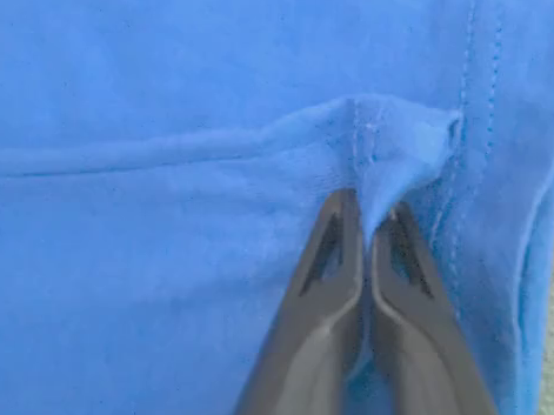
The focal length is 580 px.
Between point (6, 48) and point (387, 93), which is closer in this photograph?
point (387, 93)

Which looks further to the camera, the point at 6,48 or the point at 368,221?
the point at 6,48

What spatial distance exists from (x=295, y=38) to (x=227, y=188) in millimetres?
30

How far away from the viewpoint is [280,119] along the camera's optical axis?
10.2 centimetres

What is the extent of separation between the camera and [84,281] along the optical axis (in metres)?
0.11

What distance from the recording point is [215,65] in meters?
0.11

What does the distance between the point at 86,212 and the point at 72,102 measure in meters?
0.02

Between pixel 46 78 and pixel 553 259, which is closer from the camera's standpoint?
pixel 553 259

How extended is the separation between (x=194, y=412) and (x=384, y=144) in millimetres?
53

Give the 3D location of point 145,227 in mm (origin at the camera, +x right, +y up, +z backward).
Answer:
(-23, -3, -106)

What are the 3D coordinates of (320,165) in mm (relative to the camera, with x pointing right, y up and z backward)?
(8, 7, -99)

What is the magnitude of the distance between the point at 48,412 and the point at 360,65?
80 mm

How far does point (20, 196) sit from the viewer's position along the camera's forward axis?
0.11 metres

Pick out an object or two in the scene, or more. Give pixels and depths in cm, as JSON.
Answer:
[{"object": "stitched hem", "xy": [499, 27], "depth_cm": 9.3}]

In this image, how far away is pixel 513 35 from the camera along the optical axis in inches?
3.61

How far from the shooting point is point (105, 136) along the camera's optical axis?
0.11 meters

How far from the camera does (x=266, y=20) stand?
10.7 cm

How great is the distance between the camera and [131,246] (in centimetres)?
10.7
